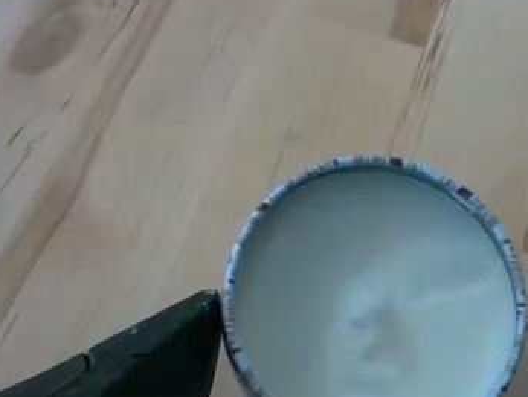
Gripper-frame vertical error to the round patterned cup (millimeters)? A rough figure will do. Up by 5 mm.
